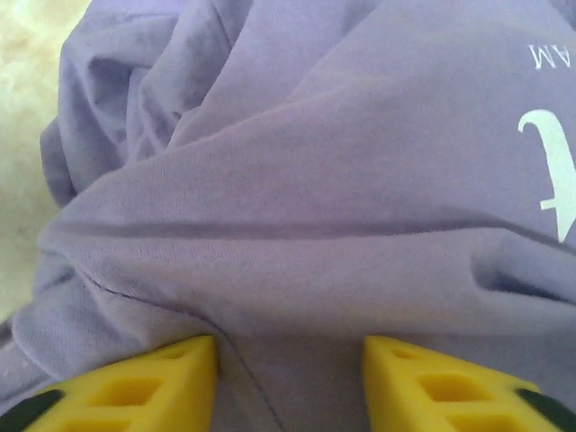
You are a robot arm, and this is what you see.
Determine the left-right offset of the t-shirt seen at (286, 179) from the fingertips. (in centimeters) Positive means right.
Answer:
-0.1
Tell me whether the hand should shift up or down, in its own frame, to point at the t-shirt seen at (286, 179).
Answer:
up
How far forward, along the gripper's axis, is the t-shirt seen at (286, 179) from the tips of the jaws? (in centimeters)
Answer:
2.3
